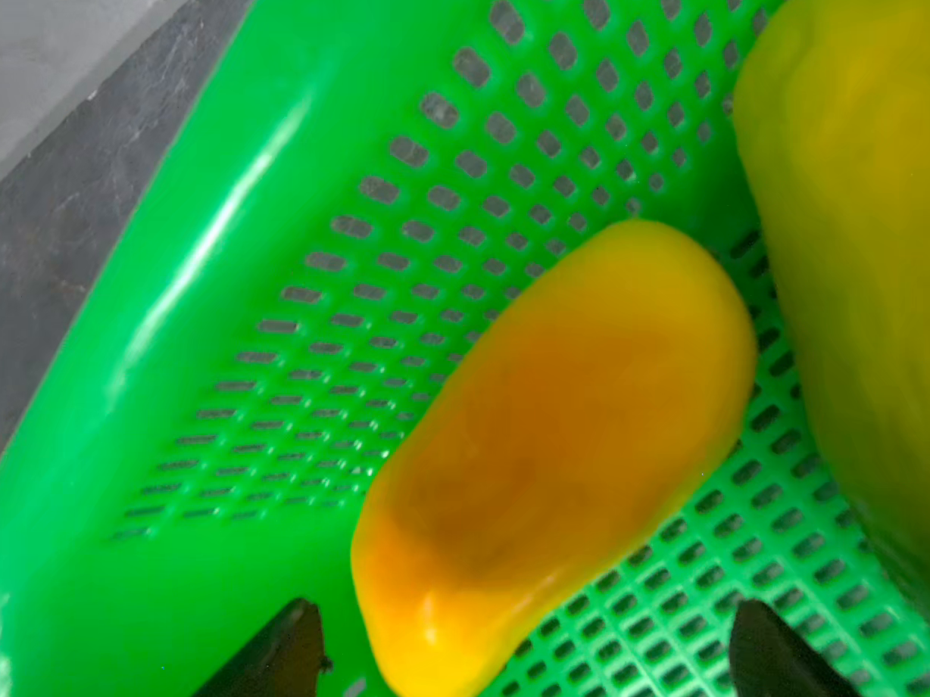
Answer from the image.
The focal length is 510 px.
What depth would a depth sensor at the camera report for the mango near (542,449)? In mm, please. around 92 mm
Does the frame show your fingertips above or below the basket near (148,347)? below
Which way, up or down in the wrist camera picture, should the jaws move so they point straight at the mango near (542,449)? up
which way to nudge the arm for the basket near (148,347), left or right left
